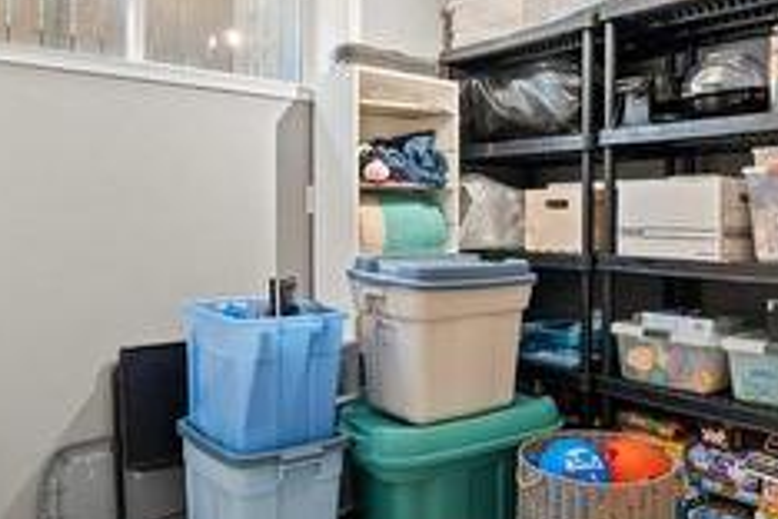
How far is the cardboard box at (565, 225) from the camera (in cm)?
284.8
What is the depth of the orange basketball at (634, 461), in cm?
227.5
